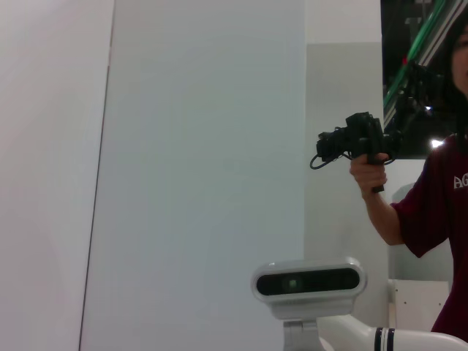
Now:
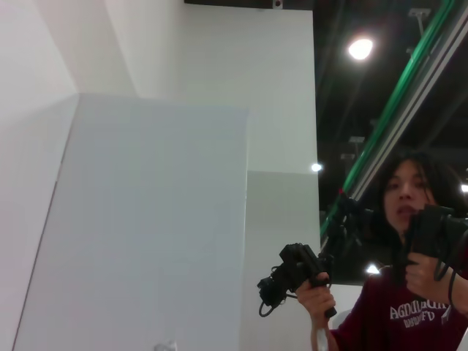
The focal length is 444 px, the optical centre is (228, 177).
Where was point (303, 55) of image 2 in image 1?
out of view
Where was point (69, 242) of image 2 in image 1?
[130, 128]
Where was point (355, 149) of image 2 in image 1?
[422, 11]
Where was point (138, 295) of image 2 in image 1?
[202, 175]
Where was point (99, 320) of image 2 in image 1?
[167, 200]
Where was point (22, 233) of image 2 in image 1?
[83, 121]
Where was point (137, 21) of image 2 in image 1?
out of view
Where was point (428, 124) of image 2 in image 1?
out of view
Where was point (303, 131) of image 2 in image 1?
out of view
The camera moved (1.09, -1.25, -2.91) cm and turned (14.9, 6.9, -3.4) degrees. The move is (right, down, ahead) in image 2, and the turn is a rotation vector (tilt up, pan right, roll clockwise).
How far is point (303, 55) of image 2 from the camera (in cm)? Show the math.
In image 1: out of view, so can't triangulate
Depth by eye ~ 246.8 cm
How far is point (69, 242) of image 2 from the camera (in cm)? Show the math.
In image 1: (130, 128)
Lens distortion: small
Without the rotation = (130, 128) rotated by (-14.9, -6.9, 3.4) degrees = (71, 237)
Disparity in y = 237 - 242 = -5 px, too small to triangulate
Depth by eye ~ 84.8 cm
